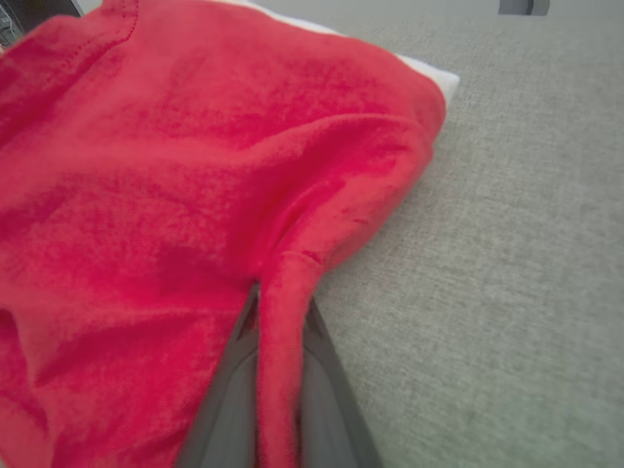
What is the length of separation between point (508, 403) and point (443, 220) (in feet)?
0.184

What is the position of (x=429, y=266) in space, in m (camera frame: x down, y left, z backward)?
(0.010, -0.035, -0.101)

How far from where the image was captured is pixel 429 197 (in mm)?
118

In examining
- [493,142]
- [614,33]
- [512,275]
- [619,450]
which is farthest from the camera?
[614,33]

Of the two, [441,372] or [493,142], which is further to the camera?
[493,142]

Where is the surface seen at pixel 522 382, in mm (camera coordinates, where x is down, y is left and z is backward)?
(35, -50, -79)

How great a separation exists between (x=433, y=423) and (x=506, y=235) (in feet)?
0.199

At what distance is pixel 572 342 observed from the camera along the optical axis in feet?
0.272

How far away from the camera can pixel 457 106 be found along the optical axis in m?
0.152

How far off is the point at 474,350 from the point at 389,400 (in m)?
0.026

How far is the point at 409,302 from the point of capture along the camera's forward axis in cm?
9.5

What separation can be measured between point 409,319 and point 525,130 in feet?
0.311

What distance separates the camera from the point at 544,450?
70mm

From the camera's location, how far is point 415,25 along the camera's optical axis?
225 millimetres

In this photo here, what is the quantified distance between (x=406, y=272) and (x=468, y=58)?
0.141m

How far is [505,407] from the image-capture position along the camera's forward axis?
76 mm

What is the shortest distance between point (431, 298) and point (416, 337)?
0.013 meters

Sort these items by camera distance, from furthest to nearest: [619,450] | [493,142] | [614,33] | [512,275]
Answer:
[614,33], [493,142], [512,275], [619,450]

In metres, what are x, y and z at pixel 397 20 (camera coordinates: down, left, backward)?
(-0.146, -0.057, -0.237)

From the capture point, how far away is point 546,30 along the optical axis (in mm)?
196

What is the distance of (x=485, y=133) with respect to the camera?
13.7cm

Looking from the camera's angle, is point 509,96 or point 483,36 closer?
point 509,96

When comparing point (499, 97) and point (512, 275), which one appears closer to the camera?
point (512, 275)
